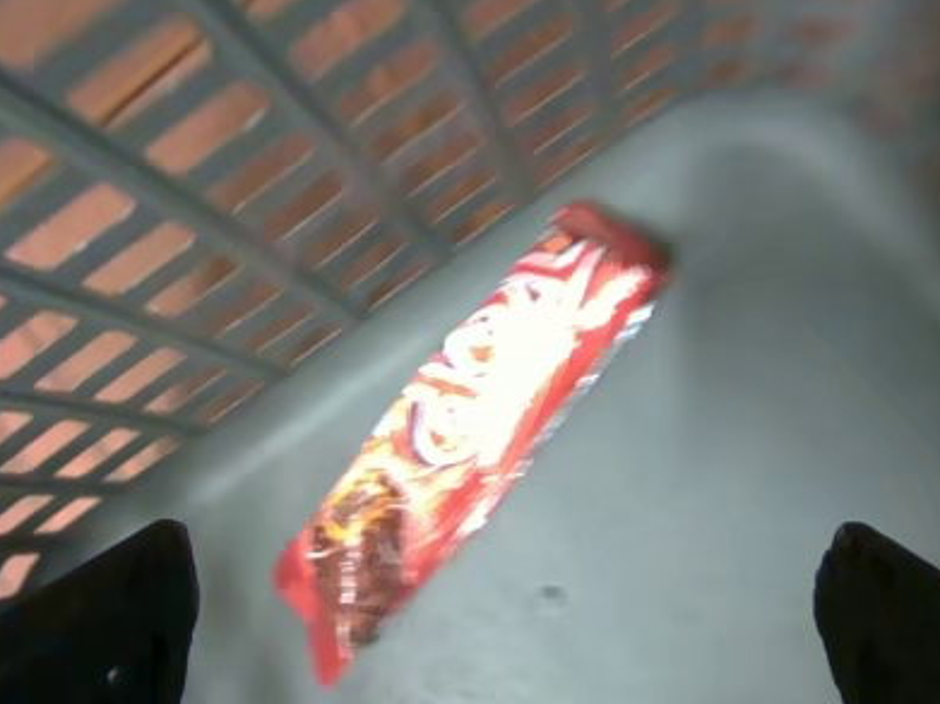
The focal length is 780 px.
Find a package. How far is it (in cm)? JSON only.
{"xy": [486, 397], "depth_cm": 25.7}
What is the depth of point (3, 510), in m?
0.243
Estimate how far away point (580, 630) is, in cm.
25.9
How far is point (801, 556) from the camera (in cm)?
24.9
